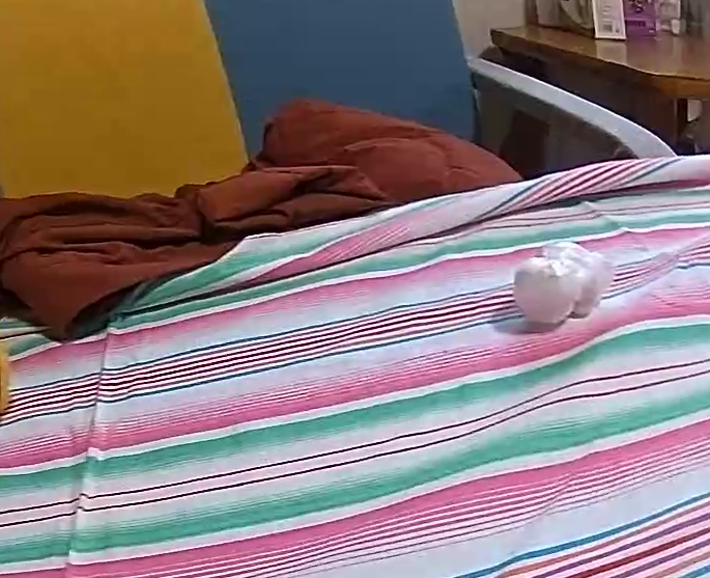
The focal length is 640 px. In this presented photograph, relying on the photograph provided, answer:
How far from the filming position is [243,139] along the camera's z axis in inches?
36.76

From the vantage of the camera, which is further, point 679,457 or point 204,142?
point 204,142

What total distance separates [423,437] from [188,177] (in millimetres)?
757

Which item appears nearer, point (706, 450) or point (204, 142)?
point (706, 450)

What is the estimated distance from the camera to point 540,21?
49.56 inches

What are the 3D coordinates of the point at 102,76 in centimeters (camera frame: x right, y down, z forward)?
(-34.9, -33.7, 86.5)

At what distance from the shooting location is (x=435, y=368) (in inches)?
12.00

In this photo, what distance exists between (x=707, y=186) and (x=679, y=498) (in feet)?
1.20

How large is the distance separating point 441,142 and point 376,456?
0.49m

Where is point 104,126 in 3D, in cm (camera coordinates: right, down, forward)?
(-35.3, -26.0, 88.3)

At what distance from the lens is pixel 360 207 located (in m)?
0.46

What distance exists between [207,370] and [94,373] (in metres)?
0.07

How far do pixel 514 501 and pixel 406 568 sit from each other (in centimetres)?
5.1

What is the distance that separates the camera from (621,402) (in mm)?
269

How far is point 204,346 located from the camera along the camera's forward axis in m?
0.34

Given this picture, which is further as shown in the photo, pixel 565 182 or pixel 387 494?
pixel 565 182

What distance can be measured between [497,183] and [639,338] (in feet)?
1.19

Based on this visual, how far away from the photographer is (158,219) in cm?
44.0

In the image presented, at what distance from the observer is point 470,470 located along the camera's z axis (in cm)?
23.8

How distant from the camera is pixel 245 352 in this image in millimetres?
330

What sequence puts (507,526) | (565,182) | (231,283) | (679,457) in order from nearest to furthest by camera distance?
1. (507,526)
2. (679,457)
3. (231,283)
4. (565,182)

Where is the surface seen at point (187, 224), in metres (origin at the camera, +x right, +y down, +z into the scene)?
(-0.116, -0.049, 0.444)

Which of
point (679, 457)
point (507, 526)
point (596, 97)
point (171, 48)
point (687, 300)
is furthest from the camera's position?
point (596, 97)
